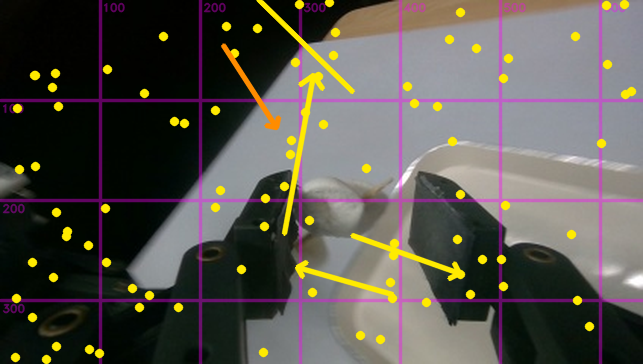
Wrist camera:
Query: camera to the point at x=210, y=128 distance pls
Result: about 0.761 meters
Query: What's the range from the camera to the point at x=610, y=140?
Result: about 0.185 meters
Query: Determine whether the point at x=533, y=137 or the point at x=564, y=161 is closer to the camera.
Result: the point at x=564, y=161
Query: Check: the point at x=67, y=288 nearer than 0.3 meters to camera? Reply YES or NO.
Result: YES
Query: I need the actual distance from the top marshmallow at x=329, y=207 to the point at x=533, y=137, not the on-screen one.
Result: about 0.174 meters
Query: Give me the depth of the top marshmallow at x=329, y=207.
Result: about 0.110 meters
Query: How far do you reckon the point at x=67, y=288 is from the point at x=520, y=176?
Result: about 0.261 meters
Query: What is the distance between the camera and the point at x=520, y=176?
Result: about 0.200 meters
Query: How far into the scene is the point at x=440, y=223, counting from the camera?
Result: about 0.086 meters
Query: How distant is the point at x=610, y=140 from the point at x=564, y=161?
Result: about 0.037 meters
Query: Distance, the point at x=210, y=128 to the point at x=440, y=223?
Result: about 0.747 meters
